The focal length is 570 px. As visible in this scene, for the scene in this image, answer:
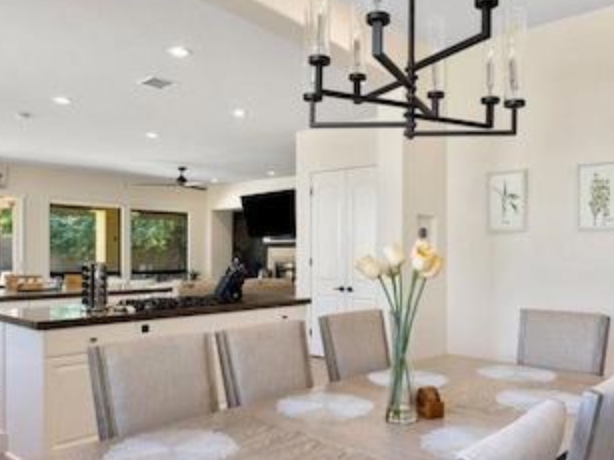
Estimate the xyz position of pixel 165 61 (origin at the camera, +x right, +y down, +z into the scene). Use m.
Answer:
(-1.07, -1.27, 4.52)

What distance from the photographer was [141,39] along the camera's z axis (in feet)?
13.3

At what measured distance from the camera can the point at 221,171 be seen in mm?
10217

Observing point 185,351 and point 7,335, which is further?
point 7,335

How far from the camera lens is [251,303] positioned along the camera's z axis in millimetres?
4295

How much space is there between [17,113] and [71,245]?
4758mm

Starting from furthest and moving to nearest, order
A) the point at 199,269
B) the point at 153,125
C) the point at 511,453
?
the point at 199,269
the point at 153,125
the point at 511,453

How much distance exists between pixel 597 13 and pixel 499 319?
204cm

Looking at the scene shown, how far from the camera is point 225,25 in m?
3.83

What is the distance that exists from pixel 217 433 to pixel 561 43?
3302mm

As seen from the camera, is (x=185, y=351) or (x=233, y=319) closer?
(x=185, y=351)

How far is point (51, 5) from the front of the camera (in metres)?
3.55

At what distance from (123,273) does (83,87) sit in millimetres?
6169

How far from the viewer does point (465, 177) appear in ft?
13.8

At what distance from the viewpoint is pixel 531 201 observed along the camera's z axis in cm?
378

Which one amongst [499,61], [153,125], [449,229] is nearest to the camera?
[499,61]

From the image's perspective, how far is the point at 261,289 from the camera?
619cm

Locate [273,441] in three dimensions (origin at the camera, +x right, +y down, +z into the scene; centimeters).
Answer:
(-10, 62, 163)

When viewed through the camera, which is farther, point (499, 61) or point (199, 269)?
point (199, 269)

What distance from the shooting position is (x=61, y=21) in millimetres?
3777

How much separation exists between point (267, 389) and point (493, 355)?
7.53 feet

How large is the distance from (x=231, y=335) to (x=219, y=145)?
19.2ft

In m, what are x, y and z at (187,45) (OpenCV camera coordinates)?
(-0.83, -1.29, 4.19)
